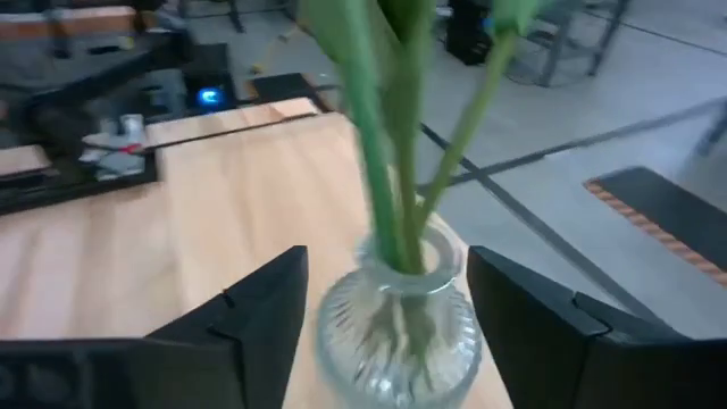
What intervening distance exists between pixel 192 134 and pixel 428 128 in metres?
1.949

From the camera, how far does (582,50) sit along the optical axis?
2971mm

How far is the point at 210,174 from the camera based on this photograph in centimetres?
57.0

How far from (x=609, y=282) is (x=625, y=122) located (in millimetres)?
1524

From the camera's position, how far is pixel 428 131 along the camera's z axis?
2.412 metres

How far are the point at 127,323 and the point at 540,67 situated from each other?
3311mm

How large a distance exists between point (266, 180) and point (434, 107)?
7.399 ft

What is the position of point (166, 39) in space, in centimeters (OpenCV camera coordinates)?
(-30.8, -25.6, 58.1)

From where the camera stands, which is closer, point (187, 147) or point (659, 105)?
point (187, 147)

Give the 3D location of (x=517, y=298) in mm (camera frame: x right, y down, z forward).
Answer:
(33, 20, 78)

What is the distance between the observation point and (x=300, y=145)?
0.637 metres

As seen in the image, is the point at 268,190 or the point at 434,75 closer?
the point at 268,190

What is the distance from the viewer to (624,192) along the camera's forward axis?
1889mm

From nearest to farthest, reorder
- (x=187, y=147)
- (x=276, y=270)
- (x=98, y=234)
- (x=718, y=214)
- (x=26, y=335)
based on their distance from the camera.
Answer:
(x=276, y=270), (x=26, y=335), (x=98, y=234), (x=187, y=147), (x=718, y=214)

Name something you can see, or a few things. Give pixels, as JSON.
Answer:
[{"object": "ribbed glass vase", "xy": [392, 330]}]

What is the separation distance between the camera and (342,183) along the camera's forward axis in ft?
1.846

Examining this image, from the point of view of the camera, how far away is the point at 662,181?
1.975m

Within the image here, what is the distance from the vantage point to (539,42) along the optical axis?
306.0 cm
